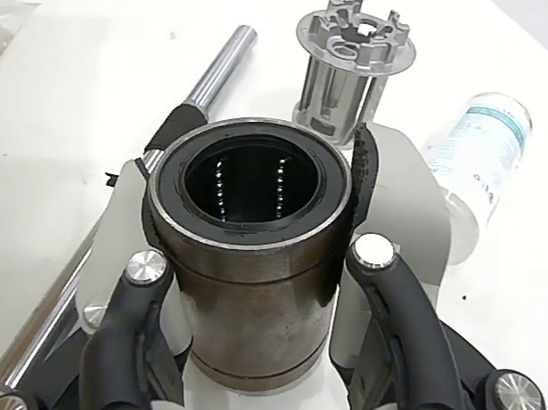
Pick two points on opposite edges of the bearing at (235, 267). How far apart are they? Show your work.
Actual size ≈ 7.6 cm
Opposite edges: (211, 378), (269, 119)
Size in the image = √((269 - 211)² + (378 - 119)²) = 265 px
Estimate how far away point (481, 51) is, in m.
0.330
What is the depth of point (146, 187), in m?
0.107
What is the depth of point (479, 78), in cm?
29.8
